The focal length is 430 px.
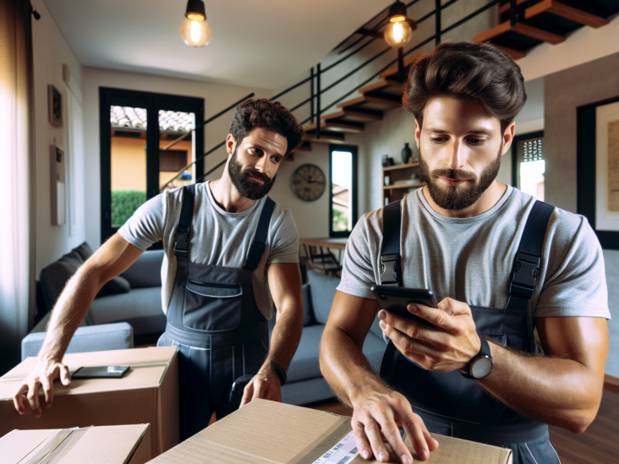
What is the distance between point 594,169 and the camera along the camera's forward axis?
3215mm

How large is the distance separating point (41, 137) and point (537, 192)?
531 centimetres

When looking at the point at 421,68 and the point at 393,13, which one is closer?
the point at 421,68

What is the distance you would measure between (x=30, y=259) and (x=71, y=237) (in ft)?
7.99

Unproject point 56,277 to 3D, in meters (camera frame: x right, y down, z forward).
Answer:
(-1.87, 0.34, 3.37)

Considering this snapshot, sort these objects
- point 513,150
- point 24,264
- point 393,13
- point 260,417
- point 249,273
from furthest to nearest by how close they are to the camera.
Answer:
point 513,150 > point 393,13 > point 24,264 > point 249,273 > point 260,417

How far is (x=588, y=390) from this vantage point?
2.74ft

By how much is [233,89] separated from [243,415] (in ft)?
23.2

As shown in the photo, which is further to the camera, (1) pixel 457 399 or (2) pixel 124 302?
(2) pixel 124 302

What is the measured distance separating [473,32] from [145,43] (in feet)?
13.1

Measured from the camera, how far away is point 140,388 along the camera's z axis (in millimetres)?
1149

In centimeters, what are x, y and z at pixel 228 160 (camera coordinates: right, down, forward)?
(-32, -29, 178)

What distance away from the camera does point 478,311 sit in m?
0.99

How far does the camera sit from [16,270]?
9.57ft

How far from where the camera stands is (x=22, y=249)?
303 cm

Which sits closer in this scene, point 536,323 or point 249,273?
point 536,323

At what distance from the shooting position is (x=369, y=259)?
44.5 inches

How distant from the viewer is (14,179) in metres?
2.96

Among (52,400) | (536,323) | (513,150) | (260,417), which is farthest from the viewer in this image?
(513,150)

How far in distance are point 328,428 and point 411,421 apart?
0.47 ft

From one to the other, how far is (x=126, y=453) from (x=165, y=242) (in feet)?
3.57

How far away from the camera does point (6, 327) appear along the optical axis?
9.08 feet

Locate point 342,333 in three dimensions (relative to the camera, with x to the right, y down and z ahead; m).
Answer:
(0.09, 0.26, 1.09)
